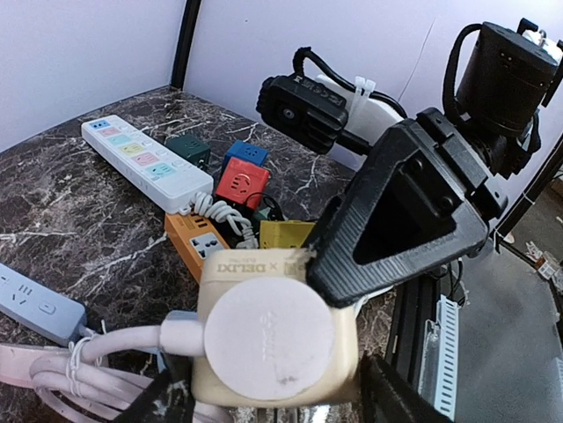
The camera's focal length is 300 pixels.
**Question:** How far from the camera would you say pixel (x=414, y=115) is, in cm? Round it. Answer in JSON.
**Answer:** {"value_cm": 64}

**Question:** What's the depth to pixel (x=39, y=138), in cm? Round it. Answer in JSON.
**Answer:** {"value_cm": 45}

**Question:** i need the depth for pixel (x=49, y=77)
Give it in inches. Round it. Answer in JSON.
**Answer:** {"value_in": 17}

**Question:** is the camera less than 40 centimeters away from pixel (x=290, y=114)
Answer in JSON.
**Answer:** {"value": true}

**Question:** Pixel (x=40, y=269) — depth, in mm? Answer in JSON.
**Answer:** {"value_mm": 281}

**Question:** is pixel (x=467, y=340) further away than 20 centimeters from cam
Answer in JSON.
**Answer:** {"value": true}

